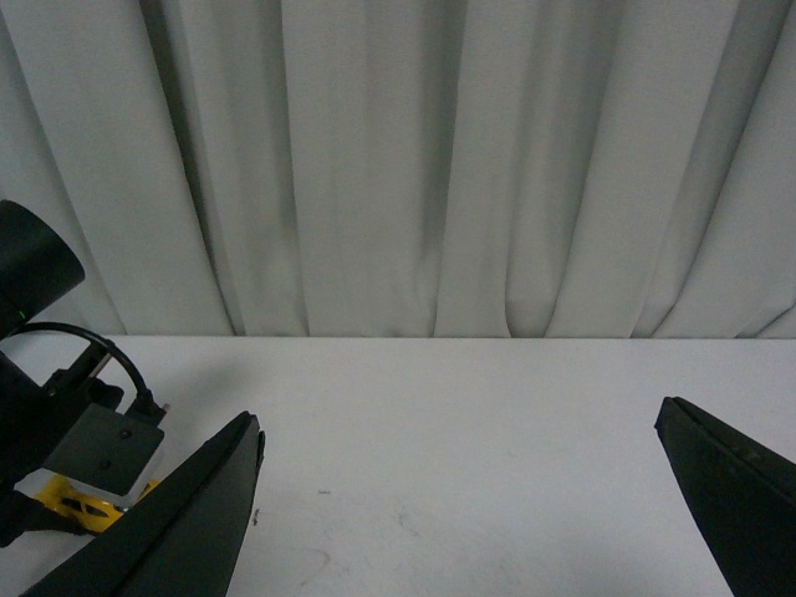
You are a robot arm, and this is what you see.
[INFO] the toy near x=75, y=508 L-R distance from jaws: left: 24.4 cm
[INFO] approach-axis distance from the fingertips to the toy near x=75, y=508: 15.9 cm
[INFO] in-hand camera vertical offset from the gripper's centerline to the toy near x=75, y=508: down: 23.8 cm
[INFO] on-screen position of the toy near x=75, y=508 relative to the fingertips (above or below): below
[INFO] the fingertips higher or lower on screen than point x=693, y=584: higher
